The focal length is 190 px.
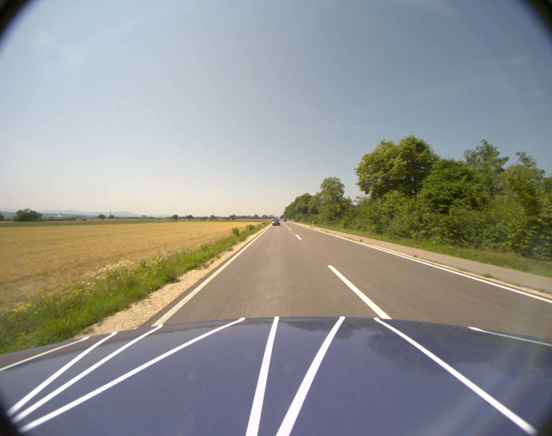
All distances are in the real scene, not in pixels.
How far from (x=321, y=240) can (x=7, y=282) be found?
13889 mm

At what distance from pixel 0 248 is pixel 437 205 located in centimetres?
3072

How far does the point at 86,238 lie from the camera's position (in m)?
17.7

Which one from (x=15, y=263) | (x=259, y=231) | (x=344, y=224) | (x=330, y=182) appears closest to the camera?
(x=15, y=263)

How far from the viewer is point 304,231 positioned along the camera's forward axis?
24.4 m

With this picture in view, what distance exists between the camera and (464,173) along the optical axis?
1562cm

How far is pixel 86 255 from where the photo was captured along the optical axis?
32.8 feet

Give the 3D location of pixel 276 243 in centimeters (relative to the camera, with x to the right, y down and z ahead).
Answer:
(-1, 153, 1277)

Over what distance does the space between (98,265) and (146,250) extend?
118 inches

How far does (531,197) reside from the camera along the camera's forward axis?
7.09 m

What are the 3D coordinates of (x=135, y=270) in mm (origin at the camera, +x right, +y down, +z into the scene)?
(-4586, 1628, 6278)

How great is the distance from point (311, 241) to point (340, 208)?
36.4 metres

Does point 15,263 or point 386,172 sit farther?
point 386,172

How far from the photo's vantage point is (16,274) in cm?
594

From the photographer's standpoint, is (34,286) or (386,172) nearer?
(34,286)

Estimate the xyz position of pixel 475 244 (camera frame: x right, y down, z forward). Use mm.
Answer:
(9982, 1244, 9757)

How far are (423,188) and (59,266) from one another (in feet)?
83.9

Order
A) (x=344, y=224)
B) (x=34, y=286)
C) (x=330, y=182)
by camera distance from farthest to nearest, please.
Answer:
(x=330, y=182) > (x=344, y=224) > (x=34, y=286)

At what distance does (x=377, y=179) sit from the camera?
65.5ft

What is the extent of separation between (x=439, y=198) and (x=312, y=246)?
12135 mm

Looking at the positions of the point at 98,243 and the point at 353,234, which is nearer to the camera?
the point at 98,243

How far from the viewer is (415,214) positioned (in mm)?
14003

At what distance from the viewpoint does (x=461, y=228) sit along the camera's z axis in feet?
33.2
